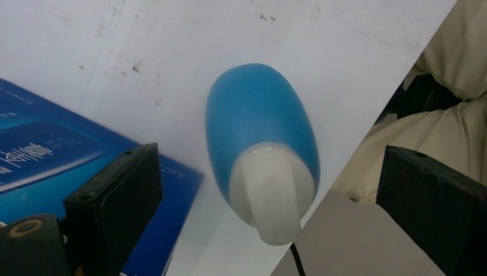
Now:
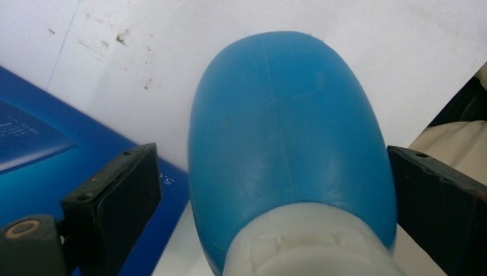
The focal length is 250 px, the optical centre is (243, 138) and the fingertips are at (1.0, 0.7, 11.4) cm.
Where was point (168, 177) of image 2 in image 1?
[181, 174]
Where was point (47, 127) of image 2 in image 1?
[86, 139]
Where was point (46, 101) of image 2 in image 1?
[80, 120]
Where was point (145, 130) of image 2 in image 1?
[159, 138]
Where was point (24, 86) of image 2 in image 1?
[62, 111]
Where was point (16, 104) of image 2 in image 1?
[62, 123]
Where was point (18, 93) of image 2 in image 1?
[61, 116]
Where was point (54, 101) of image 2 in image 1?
[85, 120]
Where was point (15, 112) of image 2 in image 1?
[63, 129]
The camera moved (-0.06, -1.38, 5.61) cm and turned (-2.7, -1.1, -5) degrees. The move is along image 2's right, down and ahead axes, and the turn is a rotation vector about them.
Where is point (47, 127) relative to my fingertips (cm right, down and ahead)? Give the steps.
In image 1: (86, 139)
Lens distortion: small
Corrected for the turn = (86, 139) rotated by (2.7, 1.1, 5) degrees = (93, 114)
Parallax in x = 93 - 47 = 46 px
Pixels from centre = 93 - 243 = -150 px
Depth = (focal length × move right - pixels from centre × move ahead) / parallax = (250 × (-0.06) - (-150) × 5.61) / 46 = (-15 - (-841.5)) / 46 = 826.5 / 46 = 18.0 cm
Right of the camera ≈ -14.3 cm
Down from the camera ≈ -0.8 cm
Offset = (right, down, depth) - fingertips = (-14.3, -0.8, 18.0) - (1.0, 0.7, 11.4) = (-15.3, -1.5, 6.6) cm
Between the fingers? no
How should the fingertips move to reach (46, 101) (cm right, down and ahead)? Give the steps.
In image 1: (80, 120)
Lens distortion: small
Corrected for the turn = (80, 120) rotated by (2.7, 1.1, 5) degrees = (89, 95)
Parallax in x = 89 - 46 = 43 px
Pixels from centre = 89 - 243 = -154 px
Depth = (focal length × move right - pixels from centre × move ahead) / parallax = (250 × (-0.06) - (-154) × 5.61) / 43 = (-15 - (-863.94)) / 43 = 848.94 / 43 = 19.7 cm
Right of the camera ≈ -15.7 cm
Down from the camera ≈ -2.9 cm
Offset = (right, down, depth) - fingertips = (-15.7, -2.9, 19.7) - (1.0, 0.7, 11.4) = (-16.7, -3.6, 8.3) cm
Between the fingers? no
